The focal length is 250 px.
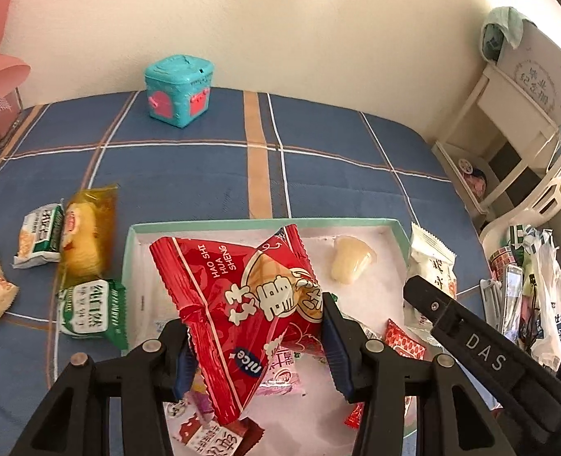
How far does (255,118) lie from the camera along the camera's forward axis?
1.176 feet

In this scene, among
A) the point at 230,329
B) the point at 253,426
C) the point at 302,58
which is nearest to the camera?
the point at 230,329

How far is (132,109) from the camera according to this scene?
311 millimetres

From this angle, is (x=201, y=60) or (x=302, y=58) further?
(x=302, y=58)

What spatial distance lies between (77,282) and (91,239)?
4.0cm

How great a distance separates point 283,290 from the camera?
0.315ft

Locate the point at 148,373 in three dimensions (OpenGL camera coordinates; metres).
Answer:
(-0.038, -0.043, -0.058)

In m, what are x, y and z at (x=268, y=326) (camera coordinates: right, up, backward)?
(-0.004, -0.036, -0.087)

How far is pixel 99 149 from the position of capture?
0.830 feet

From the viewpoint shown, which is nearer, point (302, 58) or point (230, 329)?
point (230, 329)

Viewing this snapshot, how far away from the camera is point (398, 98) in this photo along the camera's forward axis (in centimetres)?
44.9

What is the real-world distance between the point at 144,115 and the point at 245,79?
0.185m

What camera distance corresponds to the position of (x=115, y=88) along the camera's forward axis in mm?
326

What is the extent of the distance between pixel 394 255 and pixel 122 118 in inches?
16.50

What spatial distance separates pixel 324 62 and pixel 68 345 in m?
0.532

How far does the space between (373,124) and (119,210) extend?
1.525ft

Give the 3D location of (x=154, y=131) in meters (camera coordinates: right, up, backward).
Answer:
(-0.169, 0.133, -0.295)

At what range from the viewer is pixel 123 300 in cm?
15.7

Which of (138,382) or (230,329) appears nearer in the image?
(138,382)

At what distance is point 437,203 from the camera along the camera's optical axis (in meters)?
0.380

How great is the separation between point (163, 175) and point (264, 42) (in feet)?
0.908

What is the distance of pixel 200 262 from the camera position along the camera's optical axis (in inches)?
3.47

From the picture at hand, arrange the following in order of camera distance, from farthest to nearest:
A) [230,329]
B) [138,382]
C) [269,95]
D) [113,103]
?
1. [269,95]
2. [113,103]
3. [230,329]
4. [138,382]
